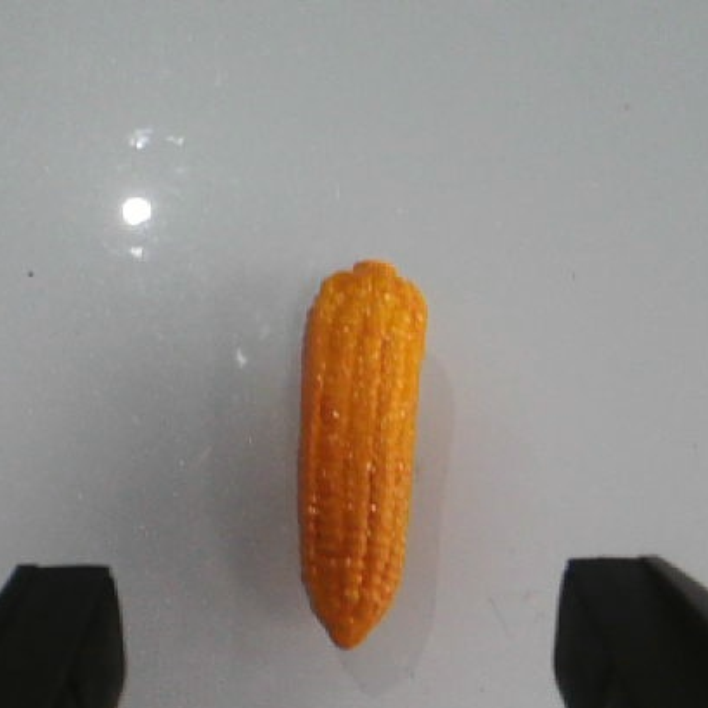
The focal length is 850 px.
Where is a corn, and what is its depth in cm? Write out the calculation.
Pixel: (366, 321)
Endpoints: (336, 642), (371, 261)
Size in pixels = √((371 - 336)² + (642 - 261)²) = 383 px
Real size ≈ 14.0 cm
Depth = focal length × real size / size in pixels = 850 × 14.0 / 383 = 31.1 cm
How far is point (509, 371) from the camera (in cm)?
34.8
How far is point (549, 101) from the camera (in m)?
0.383
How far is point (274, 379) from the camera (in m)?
0.351
